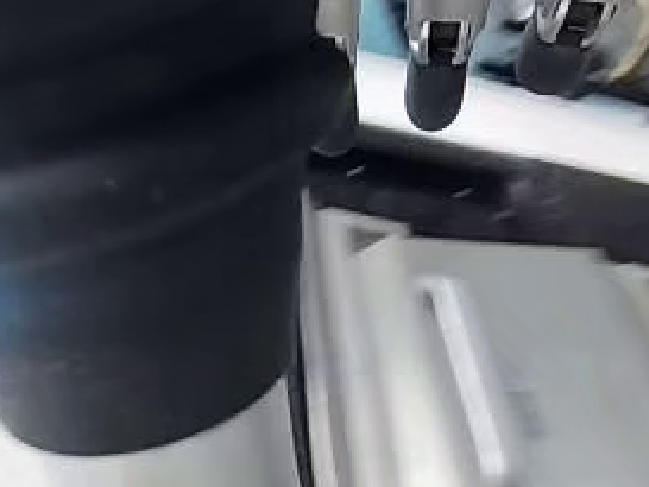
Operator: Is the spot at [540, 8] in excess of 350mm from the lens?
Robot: no
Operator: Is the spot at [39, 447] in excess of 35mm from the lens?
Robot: yes
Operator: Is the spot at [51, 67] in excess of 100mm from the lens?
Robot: no
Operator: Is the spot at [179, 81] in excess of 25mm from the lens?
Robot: yes
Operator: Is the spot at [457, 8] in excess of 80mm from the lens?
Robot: yes
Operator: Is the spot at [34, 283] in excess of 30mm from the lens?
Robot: yes
